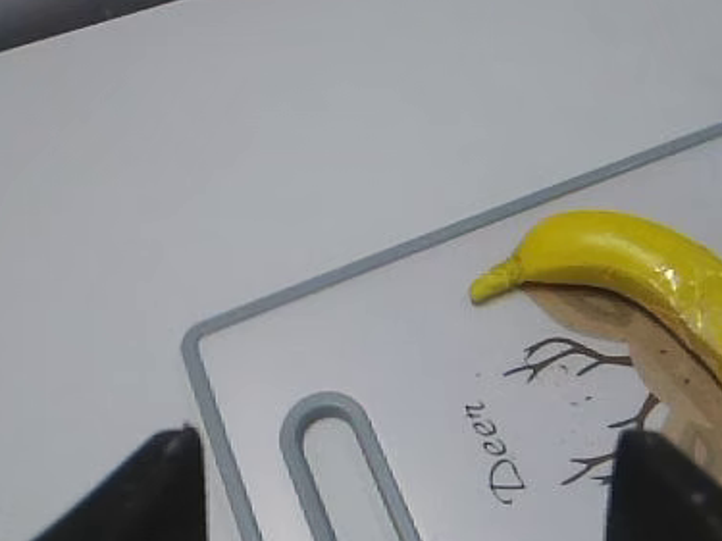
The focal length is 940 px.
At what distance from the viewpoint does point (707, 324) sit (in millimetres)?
398

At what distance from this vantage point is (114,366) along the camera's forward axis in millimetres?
454

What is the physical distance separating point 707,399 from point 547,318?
7.7cm

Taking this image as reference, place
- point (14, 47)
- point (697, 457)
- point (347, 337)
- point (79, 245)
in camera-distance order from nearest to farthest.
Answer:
1. point (697, 457)
2. point (347, 337)
3. point (79, 245)
4. point (14, 47)

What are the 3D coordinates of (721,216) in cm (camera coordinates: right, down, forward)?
(17.5, -2.6, 45.6)

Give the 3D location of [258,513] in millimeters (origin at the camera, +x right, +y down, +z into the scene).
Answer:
(-43, 103, 406)

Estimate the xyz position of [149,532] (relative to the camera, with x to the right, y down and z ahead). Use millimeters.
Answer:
(-21, 26, 96)

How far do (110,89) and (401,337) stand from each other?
0.237 meters

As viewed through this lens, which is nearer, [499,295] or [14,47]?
[499,295]

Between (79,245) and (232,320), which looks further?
(79,245)

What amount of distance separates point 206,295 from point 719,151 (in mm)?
268

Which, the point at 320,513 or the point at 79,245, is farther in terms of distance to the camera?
the point at 79,245

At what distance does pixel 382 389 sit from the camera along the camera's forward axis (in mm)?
428

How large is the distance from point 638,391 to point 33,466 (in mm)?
271

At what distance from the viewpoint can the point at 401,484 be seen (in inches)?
15.94

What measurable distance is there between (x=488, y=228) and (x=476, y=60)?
0.116 metres

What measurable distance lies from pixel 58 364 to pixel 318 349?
0.126m

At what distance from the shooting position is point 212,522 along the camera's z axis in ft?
1.348

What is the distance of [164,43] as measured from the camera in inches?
22.13

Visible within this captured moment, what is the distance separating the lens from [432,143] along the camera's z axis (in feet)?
1.650

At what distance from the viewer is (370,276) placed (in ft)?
1.508

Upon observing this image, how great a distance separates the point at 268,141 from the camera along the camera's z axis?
1.689 ft

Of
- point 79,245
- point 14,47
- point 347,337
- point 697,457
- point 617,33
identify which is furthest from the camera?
point 14,47
